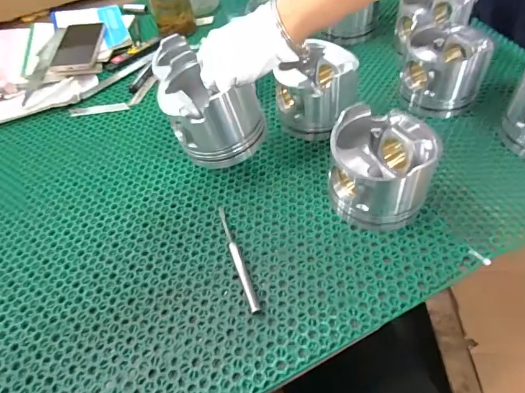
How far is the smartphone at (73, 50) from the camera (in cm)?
75.6
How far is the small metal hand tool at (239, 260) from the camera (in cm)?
44.4
